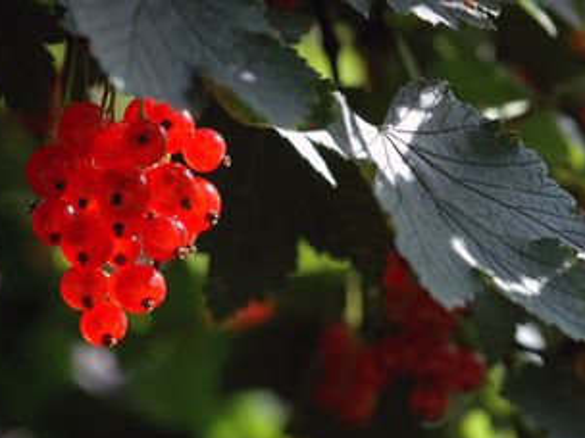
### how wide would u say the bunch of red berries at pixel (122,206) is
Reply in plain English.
The bunch of red berries at pixel (122,206) is roughly 3.9 cm across.

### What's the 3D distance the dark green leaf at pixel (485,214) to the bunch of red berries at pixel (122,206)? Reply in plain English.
In the real scene, the dark green leaf at pixel (485,214) and the bunch of red berries at pixel (122,206) are separated by 7.4 cm, point to point.

